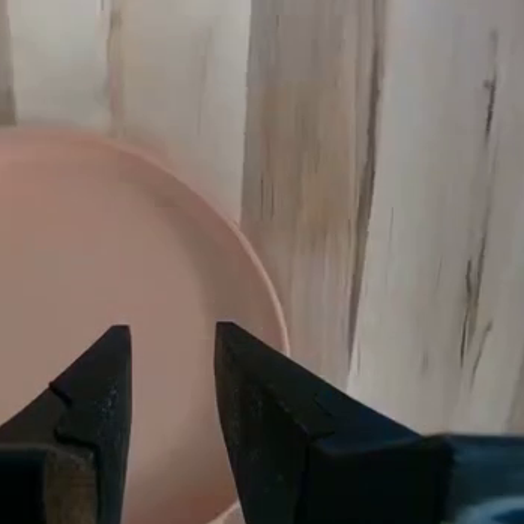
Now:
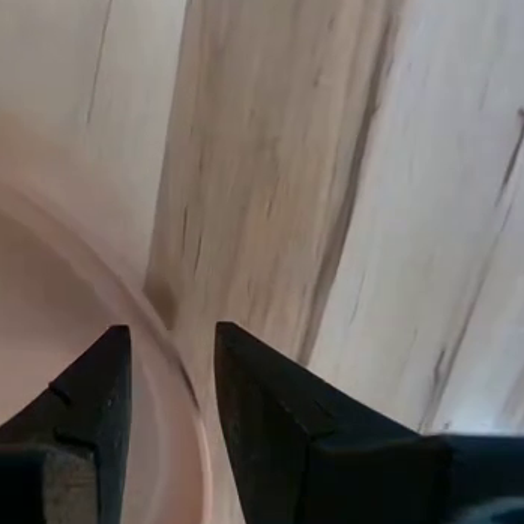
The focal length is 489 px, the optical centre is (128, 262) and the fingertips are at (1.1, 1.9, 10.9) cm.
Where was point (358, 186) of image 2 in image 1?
[375, 147]
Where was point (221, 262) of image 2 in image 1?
[288, 208]
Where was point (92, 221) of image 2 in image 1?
[205, 187]
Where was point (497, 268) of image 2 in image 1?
[499, 195]
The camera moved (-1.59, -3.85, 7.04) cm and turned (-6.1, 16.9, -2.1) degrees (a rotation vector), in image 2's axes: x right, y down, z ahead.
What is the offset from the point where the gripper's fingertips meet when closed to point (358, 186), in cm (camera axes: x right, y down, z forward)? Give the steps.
In image 1: (375, 147)
Lens distortion: small
Corrected for the turn = (375, 147) rotated by (6.1, -16.9, 2.1) degrees = (222, 110)
Parallax in x = 222 - 358 = -136 px
Pixels from centre = 222 - 128 = 94 px
Depth = (focal length * move right - pixels from centre * move ahead) / parallax = (489 * (-1.59) - 94 * 7.04) / (-136) = (-777.51 - 661.76) / (-136) = -1439.27 / (-136) = 10.6 cm
Right of the camera = (x - centre x) * depth / focal length = (358 - 128) * 10.6 / 489 = 5.0 cm
Down from the camera = (y - centre y) * depth / focal length = (186 - 262) * 10.6 / 489 = -1.6 cm
From the fingertips = (right, down, depth) - fingertips = (5.0, -1.6, 10.6) - (1.1, 1.9, 10.9) = (3.9, -3.5, -0.3) cm
Is that point where the fingertips would close? no
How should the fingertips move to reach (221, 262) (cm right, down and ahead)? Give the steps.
In image 1: (288, 208)
Lens distortion: small
Corrected for the turn = (288, 208) rotated by (6.1, -16.9, 2.1) degrees = (142, 161)
Parallax in y = 161 - 262 = -101 px
Pixels from centre = 161 - 262 = -101 px
Depth = (focal length * move down - pixels from centre * move ahead) / parallax = (489 * (-3.85) - (-101) * 7.04) / (-101) = (-1882.65 - (-711.04)) / (-101) = -1171.61 / (-101) = 11.6 cm
Right of the camera = (x - centre x) * depth / focal length = (221 - 128) * 11.6 / 489 = 2.2 cm
Down from the camera = (y - centre y) * depth / focal length = (262 - 262) * 11.6 / 489 = 0.0 cm
From the fingertips = (right, down, depth) - fingertips = (2.2, 0.0, 11.6) - (1.1, 1.9, 10.9) = (1.1, -1.9, 0.7) cm
Is that point where the fingertips would close? maybe
